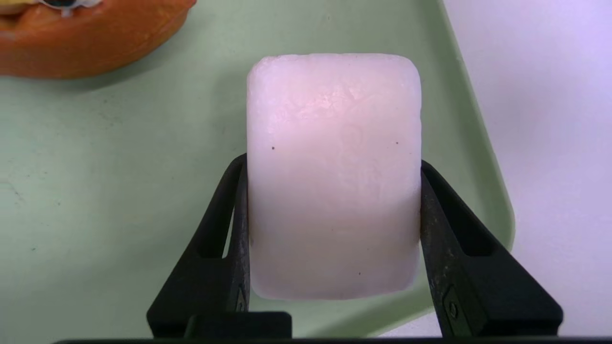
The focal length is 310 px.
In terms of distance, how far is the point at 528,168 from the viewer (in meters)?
0.17

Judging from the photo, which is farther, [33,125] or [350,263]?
[33,125]

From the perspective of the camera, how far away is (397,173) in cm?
11.0

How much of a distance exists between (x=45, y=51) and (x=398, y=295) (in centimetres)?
18.8

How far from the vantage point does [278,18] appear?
15.4 cm

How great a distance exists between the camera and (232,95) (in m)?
0.15

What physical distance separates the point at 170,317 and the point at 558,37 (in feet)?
0.76

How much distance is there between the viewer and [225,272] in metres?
0.08

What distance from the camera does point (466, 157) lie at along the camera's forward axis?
6.53 inches

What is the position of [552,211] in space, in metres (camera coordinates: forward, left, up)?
(0.173, -0.140, -0.022)

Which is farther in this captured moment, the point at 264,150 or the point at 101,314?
the point at 101,314

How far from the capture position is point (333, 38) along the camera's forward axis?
0.517 feet

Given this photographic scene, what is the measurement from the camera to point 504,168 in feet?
0.56

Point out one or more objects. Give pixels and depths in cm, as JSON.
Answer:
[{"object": "green tray", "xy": [120, 190], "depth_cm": 14.6}, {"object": "white bar", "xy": [335, 176], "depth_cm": 10.8}]

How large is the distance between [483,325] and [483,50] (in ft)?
0.51

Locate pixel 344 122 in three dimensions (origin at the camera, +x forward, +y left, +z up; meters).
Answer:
(0.108, -0.014, 0.018)

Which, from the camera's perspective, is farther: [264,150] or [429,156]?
[429,156]

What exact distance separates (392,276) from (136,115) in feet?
0.44
